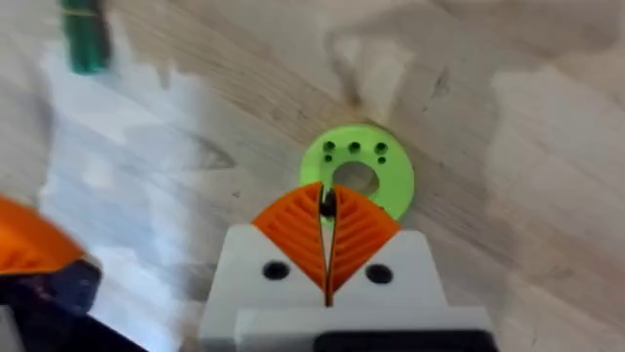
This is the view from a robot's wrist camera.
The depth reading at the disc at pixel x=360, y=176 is 29 cm.
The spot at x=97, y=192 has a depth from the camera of 35 cm.
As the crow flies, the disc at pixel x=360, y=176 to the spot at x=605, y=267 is 20 cm.
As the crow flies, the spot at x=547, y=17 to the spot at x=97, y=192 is 40 cm.
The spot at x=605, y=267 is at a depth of 28 cm.
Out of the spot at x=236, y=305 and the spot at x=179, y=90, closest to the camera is the spot at x=236, y=305.
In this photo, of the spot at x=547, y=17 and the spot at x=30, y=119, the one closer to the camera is the spot at x=547, y=17.
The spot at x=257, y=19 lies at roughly 26 cm from the camera.
